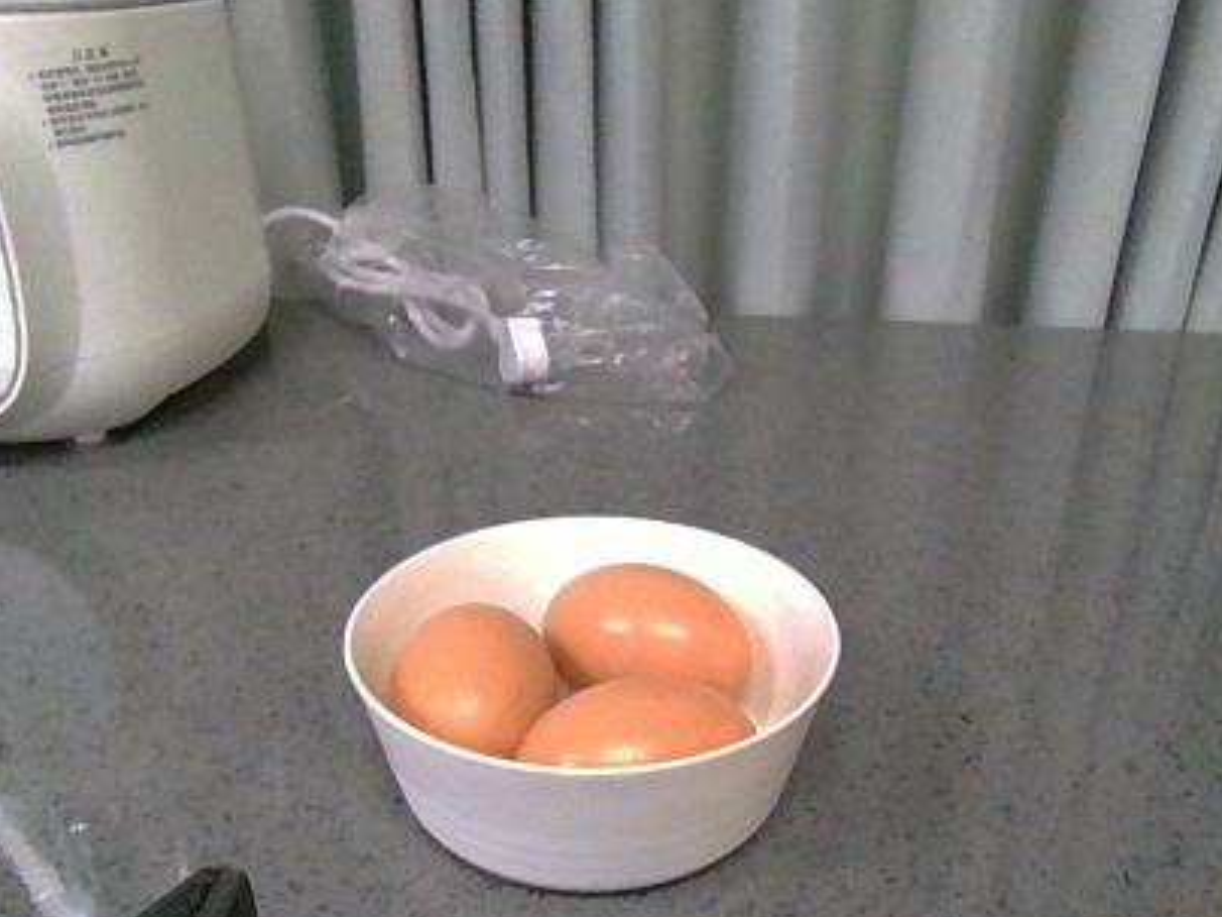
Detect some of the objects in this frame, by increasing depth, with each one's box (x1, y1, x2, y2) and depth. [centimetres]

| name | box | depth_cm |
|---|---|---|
| white bowl | [345, 518, 841, 893] | 25.8 |
| brown egg | [517, 675, 756, 769] | 26.7 |
| brown egg | [384, 602, 557, 760] | 28.7 |
| brown egg | [541, 563, 753, 696] | 31.5 |
| clear plastic bag | [266, 188, 732, 406] | 60.8 |

